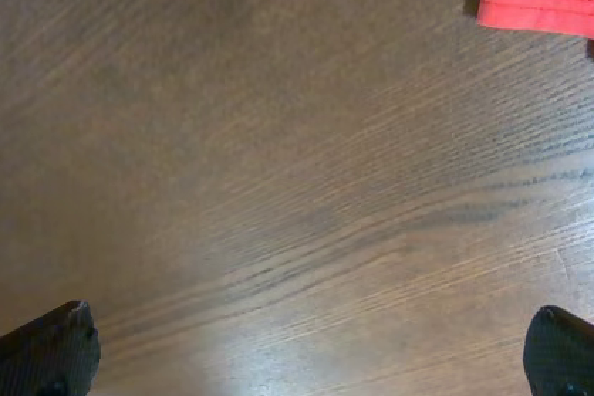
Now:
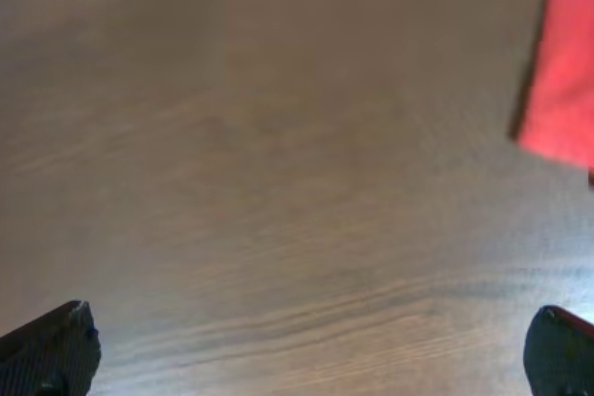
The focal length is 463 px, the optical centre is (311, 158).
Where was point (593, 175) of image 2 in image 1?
[592, 41]
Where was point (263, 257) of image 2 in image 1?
[208, 216]
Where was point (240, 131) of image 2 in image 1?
[141, 77]
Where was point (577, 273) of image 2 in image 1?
[584, 175]
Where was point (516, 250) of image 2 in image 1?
[499, 160]
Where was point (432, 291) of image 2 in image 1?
[404, 225]
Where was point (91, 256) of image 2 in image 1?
[41, 243]
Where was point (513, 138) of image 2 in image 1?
[473, 13]
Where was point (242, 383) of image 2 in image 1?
[224, 346]
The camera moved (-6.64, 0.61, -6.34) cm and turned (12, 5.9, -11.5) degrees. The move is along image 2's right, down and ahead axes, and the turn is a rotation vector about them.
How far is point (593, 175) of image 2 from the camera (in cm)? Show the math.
Match in image 1: (592, 41)
Lens distortion: small
Corrected for the turn = (592, 41) rotated by (-12, -5.9, 11.5) degrees = (533, 192)
Parallax in x = 533 - 593 = -60 px
Pixels from centre = 533 - 311 = 222 px
Depth = (focal length · move right - pixels from centre · move ahead) / parallax = (463 · (-6.64) - 222 · (-6.34)) / (-60) = (-3074.32 - (-1407.48)) / (-60) = -1666.84 / (-60) = 27.8 cm
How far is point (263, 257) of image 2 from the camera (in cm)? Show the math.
Match in image 1: (208, 216)
Lens distortion: small
Corrected for the turn = (208, 216) rotated by (-12, -5.9, 11.5) degrees = (130, 293)
Parallax in x = 130 - 263 = -133 px
Pixels from centre = 130 - 311 = -181 px
Depth = (focal length · move right - pixels from centre · move ahead) / parallax = (463 · (-6.64) - (-181) · (-6.34)) / (-133) = (-3074.32 - 1147.54) / (-133) = -4221.86 / (-133) = 31.7 cm
